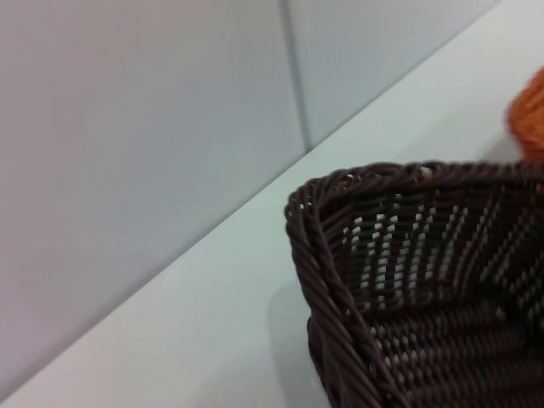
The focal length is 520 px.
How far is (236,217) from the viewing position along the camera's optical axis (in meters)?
0.465

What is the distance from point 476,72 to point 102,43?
383 millimetres

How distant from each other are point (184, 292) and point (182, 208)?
69 mm

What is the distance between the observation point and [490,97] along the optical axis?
1.652 feet

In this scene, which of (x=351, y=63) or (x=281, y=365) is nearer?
(x=281, y=365)

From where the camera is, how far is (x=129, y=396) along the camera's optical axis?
369 millimetres

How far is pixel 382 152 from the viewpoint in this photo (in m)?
0.480

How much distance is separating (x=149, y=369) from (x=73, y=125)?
18.1 centimetres

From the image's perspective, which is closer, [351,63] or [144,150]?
[144,150]

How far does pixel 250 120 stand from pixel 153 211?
0.356ft

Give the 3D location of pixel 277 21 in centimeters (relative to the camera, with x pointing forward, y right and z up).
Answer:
(39.6, 0.9, 14.1)

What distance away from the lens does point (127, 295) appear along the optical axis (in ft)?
1.419

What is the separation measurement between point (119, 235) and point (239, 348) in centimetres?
12.6

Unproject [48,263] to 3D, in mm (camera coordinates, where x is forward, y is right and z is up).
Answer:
(372, -155, -41)

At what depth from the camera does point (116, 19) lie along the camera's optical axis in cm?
31.5

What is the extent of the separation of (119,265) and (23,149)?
5.09 inches

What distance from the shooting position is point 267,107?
1.424 ft

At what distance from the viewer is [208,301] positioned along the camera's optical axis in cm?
40.9

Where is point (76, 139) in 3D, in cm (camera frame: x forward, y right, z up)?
(33.8, -12.3, 4.3)

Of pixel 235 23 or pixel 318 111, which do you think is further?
pixel 318 111

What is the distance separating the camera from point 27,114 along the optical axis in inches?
12.19
